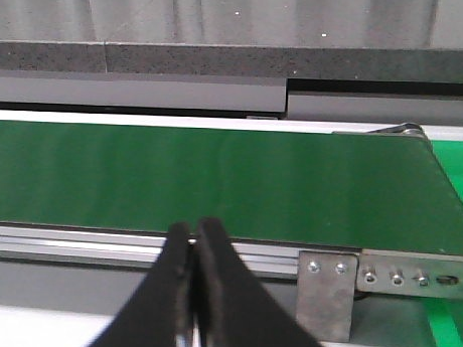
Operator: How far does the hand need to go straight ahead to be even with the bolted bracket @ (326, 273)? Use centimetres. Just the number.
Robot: 14.9
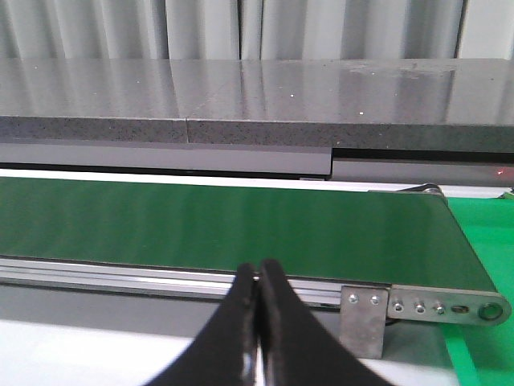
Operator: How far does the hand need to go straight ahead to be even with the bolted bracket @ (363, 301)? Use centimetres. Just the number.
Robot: 14.9
